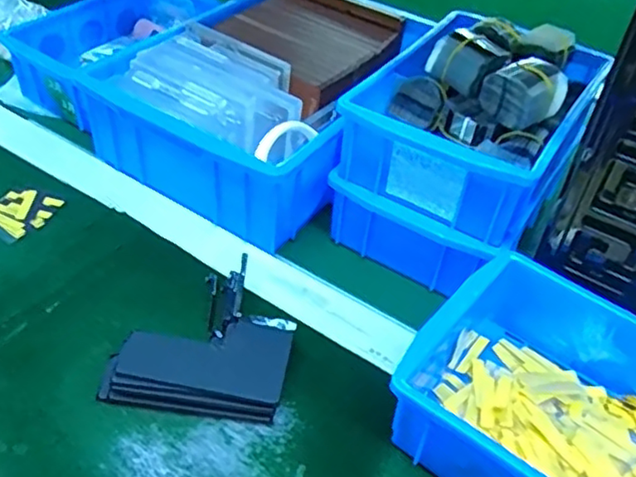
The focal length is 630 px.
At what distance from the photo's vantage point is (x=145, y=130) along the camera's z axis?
47.3 centimetres

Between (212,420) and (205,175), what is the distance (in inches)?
7.14

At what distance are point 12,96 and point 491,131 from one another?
0.44m

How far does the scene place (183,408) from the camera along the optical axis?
363 mm

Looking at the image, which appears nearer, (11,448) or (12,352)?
(11,448)

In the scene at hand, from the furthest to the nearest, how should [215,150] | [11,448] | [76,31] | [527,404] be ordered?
[76,31]
[215,150]
[527,404]
[11,448]

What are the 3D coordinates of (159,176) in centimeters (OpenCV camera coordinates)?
(-12.7, -5.0, 49.7)

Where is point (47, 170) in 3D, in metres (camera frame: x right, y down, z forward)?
(-0.224, -0.056, 0.509)

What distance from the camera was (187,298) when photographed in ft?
1.39

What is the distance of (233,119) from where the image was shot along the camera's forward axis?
0.49 m

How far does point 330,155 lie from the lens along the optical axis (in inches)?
18.32

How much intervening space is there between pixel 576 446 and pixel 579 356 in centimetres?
6.9

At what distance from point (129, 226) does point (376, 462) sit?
0.827 ft

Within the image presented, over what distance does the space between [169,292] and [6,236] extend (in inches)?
5.57

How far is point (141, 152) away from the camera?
1.620 feet

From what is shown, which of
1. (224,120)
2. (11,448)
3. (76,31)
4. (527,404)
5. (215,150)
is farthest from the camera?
(76,31)

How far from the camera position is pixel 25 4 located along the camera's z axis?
648mm

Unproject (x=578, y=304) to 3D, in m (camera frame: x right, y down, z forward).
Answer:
(0.159, 0.040, 0.393)

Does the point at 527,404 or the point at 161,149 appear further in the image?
the point at 161,149

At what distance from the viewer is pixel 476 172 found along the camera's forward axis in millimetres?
384

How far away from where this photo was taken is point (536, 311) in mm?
410

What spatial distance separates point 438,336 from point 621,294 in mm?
120
